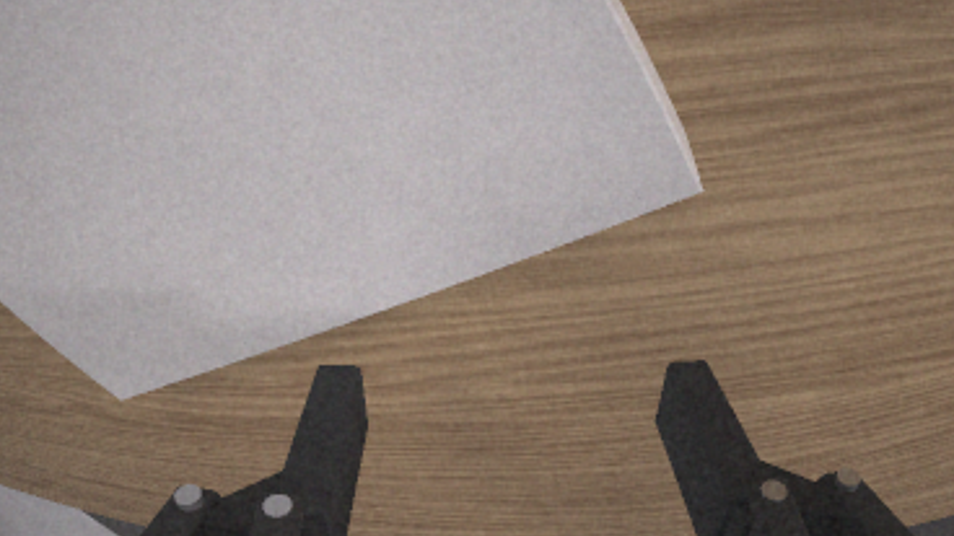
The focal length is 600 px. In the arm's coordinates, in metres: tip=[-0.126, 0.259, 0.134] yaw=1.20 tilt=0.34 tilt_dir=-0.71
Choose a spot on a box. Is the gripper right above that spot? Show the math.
Box: at (244, 9)
Going straight down, the gripper lands at: (528, 222)
Offset right in the picture ≈ -0.056 m
Offset up in the picture ≈ 0.069 m
Picture right, in the arm's axes = (cos(yaw), sin(yaw)) = (cos(1.20), sin(1.20)) = (0.362, 0.932)
Picture up, in the arm's axes = (-sin(yaw), cos(yaw)) = (-0.932, 0.362)
Move = offset right × picture right + offset up × picture up = -0.056 × (0.362, 0.932) + 0.069 × (-0.932, 0.362) = (-0.085, -0.027) m
Target = tip + move = (-0.126, 0.259) + (-0.085, -0.027) = (-0.211, 0.232) m
Length of the move = √((-0.085)² + (-0.027)²) = 0.089 m
Lined up (within 0.02 m)? 0.089 ≥ 0.02, so no
